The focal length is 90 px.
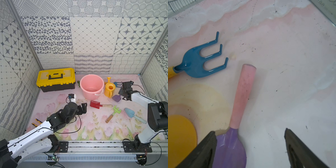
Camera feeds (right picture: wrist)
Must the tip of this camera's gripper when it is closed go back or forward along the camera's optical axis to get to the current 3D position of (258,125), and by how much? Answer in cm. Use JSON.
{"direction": "forward", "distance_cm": 7.1}

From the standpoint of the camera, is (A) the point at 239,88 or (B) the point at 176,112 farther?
(B) the point at 176,112

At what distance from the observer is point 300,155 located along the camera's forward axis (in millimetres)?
71

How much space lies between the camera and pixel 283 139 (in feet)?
0.524

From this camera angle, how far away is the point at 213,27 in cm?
22.1

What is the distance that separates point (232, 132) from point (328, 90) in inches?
7.21

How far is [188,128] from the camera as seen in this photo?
157 mm

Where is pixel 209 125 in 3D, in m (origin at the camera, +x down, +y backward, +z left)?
(0.070, -0.171, 0.078)

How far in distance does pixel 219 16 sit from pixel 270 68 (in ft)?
0.582

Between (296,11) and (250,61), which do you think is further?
(296,11)

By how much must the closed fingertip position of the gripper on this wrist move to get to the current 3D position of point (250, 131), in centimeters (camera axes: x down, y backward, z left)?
(2.7, -6.9, 0.0)

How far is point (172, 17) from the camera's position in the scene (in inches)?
9.30

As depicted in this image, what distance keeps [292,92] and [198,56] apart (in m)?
0.202

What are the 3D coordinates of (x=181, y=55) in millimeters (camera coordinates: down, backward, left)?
(-59, -207, 160)

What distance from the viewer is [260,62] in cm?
19.4

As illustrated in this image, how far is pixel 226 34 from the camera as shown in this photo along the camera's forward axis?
214mm

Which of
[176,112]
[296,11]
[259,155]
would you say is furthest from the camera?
[296,11]

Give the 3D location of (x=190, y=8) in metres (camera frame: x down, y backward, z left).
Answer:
(-0.184, -0.239, 0.162)

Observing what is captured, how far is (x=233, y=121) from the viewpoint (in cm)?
15.5

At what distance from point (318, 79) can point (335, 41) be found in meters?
0.089

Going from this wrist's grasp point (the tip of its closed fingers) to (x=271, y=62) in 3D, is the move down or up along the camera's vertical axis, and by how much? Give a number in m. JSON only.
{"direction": "up", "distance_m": 0.090}

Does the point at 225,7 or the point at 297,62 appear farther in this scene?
the point at 225,7

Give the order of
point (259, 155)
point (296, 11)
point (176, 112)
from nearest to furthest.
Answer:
point (259, 155), point (176, 112), point (296, 11)

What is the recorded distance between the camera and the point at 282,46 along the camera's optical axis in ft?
0.656

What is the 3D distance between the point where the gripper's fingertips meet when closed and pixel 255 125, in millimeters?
74

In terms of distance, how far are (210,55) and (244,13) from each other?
12.8 centimetres

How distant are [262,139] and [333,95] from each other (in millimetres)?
145
